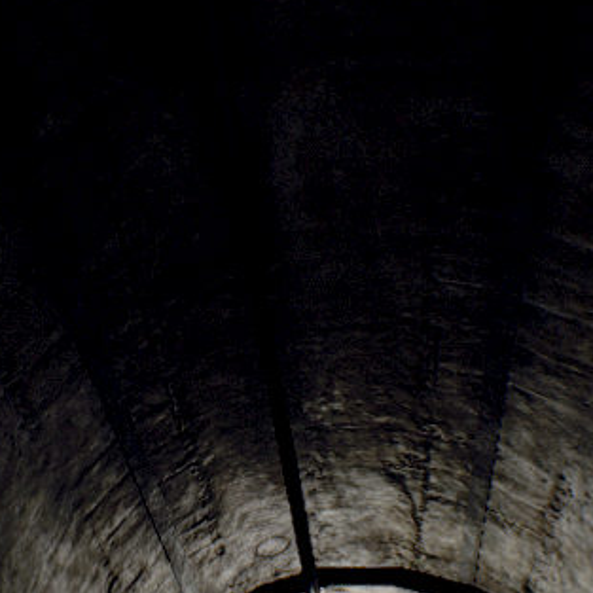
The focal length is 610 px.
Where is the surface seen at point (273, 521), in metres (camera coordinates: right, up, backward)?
(-0.07, -0.68, -1.75)

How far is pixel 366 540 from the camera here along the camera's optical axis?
6.14 ft

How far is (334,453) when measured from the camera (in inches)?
64.3

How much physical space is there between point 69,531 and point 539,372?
111 centimetres

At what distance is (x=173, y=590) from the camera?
1.68 meters

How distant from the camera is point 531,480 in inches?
62.5

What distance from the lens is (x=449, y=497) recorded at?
5.63ft

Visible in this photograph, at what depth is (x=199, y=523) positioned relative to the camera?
1.62 meters

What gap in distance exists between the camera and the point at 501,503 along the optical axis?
1673 mm

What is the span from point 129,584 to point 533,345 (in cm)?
117

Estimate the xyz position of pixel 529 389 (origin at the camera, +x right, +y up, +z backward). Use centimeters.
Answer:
(49, -22, -143)

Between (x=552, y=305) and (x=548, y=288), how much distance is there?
4 centimetres

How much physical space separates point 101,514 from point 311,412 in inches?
23.0

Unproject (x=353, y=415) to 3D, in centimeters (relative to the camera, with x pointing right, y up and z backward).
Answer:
(13, -31, -156)

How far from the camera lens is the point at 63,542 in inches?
51.3

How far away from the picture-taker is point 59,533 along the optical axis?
1287mm

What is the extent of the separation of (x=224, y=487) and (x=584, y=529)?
2.94 feet
